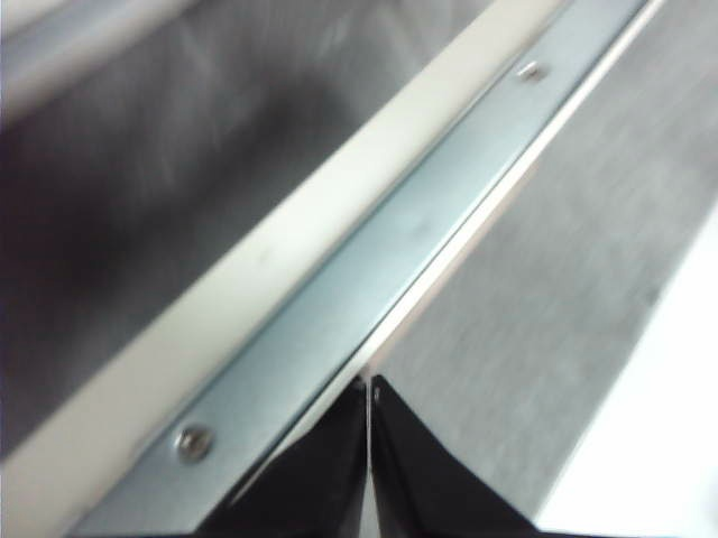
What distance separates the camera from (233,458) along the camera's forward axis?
10.0 cm

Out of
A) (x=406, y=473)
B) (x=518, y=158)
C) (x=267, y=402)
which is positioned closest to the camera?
(x=406, y=473)

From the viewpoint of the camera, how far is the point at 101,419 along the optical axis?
0.338 ft

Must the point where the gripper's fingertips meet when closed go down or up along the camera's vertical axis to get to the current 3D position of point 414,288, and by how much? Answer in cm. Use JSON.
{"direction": "up", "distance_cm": 2.5}

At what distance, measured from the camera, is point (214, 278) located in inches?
4.57

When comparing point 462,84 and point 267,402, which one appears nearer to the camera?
point 267,402

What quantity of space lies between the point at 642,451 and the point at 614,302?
3.13 inches

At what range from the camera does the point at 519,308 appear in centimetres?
26.6

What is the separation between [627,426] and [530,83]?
0.210 metres

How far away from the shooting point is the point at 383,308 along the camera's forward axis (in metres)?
0.113

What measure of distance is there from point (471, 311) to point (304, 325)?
160mm

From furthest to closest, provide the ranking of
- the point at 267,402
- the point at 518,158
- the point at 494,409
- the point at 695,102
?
the point at 695,102 → the point at 494,409 → the point at 518,158 → the point at 267,402

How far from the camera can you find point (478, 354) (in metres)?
0.252

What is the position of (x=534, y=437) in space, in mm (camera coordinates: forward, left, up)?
(251, -82, -83)

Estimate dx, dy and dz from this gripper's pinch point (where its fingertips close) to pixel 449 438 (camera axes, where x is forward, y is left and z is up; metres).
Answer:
(0.115, -0.037, -0.049)

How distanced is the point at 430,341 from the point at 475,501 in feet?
0.575

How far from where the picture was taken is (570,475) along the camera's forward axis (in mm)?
253

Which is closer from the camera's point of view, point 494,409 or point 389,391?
point 389,391

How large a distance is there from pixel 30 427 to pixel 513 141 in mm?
209

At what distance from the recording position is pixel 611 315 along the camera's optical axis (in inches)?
11.16

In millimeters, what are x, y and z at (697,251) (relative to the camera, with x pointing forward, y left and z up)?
(314, -202, 11)

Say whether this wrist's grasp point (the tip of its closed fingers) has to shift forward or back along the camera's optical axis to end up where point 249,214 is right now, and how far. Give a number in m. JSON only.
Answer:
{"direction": "forward", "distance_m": 0.137}

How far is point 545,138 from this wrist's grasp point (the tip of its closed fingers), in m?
0.078

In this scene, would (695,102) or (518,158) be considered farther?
(695,102)

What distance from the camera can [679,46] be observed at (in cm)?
34.8

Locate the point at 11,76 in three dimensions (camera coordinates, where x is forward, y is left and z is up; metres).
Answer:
(0.208, 0.145, 0.079)

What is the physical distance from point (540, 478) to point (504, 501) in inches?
7.92
